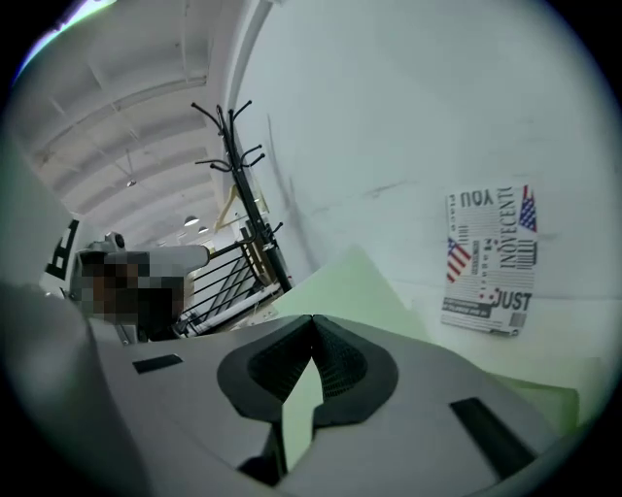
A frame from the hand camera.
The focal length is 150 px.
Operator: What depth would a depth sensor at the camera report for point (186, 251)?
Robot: 11.7 cm.
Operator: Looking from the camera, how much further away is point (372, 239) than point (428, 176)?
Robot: 19.7 cm.
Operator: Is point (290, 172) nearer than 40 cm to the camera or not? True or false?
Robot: False.
